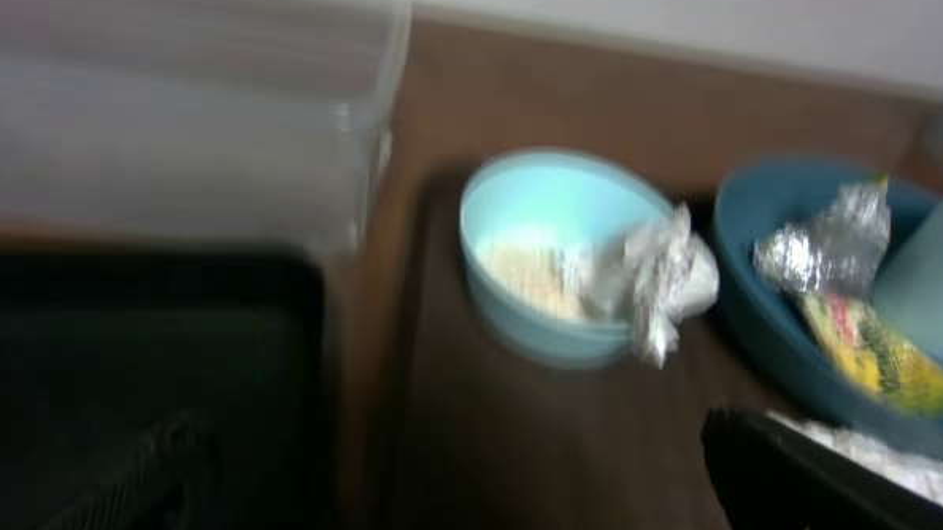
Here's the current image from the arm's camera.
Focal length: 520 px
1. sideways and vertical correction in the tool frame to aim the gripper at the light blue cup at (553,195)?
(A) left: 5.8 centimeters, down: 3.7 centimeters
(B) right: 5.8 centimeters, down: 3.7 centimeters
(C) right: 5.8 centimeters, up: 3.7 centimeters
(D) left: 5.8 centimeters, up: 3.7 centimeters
B
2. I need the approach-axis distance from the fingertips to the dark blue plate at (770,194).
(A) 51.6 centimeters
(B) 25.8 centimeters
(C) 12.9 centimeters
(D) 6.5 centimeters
B
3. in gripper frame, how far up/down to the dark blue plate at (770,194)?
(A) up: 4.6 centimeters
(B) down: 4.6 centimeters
B
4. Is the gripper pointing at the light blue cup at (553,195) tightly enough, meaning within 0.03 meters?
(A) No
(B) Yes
A
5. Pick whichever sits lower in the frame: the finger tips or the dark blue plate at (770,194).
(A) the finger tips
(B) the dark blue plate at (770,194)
A
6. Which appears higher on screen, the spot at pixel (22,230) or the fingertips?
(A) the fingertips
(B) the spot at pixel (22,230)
B
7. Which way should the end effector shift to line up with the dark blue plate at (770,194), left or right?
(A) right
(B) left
A
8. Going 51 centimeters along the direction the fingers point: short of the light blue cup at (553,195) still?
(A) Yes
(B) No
B
